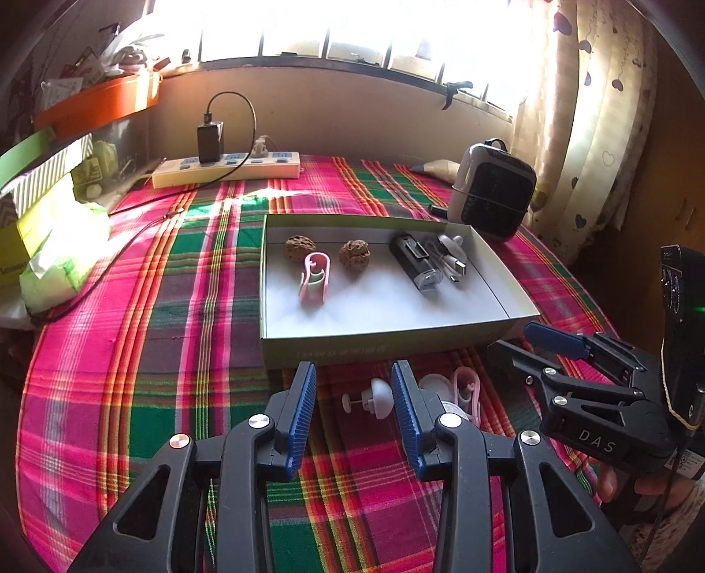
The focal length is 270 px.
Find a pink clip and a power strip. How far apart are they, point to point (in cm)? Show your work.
Pink clip: at (317, 265), depth ≈ 23.8 cm
Power strip: at (280, 164), depth ≈ 37.7 cm
Offset in the image plane ≈ 19.9 cm
Depth offset = 37.7 - 23.8 = 13.9 cm
Total distance = sqrt(offset in the image plane^2 + depth offset^2) = sqrt(19.9^2 + 13.9^2) = 24.3 cm
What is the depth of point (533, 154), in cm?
46.1
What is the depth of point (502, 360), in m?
0.149
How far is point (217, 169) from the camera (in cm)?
35.0
